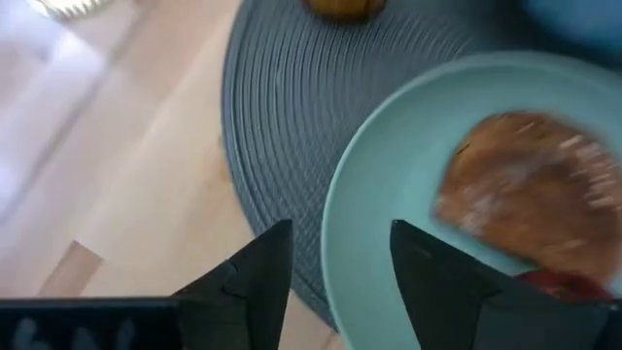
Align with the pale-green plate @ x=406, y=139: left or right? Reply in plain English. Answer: Easy: right.
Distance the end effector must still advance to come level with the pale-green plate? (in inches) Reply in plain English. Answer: 3.2 in or so.
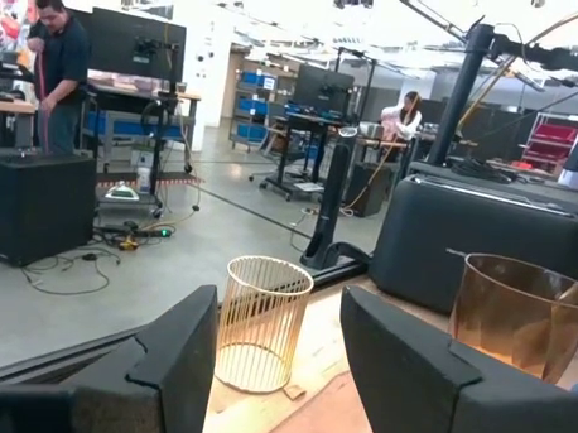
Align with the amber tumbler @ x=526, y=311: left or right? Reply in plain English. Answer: Easy: right.
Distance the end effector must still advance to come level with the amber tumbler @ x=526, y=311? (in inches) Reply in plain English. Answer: 5.3 in or so.
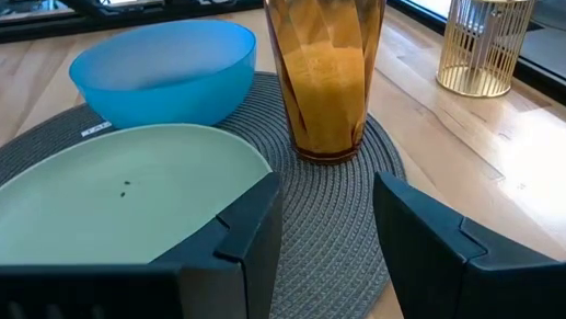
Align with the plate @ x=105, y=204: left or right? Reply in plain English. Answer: Easy: left.
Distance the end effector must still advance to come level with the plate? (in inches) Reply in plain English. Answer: 5.3 in or so.
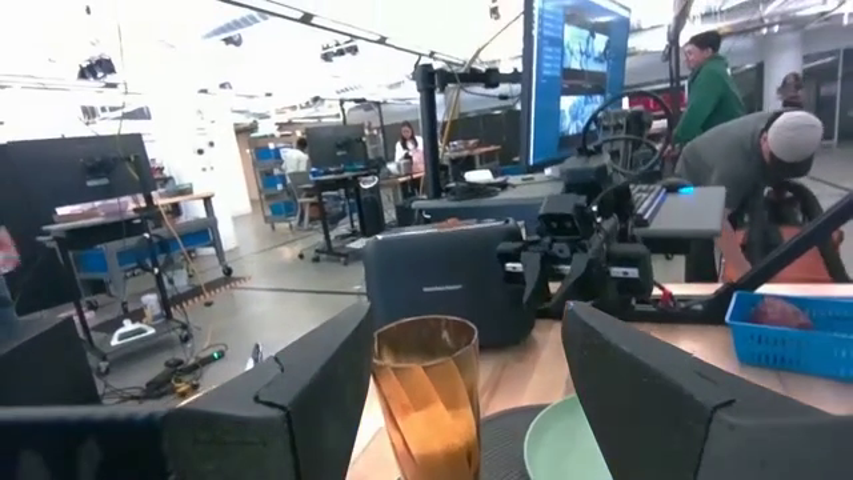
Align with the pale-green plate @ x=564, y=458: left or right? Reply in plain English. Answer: Easy: right.
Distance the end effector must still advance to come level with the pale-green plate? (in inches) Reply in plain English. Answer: 8.2 in or so.
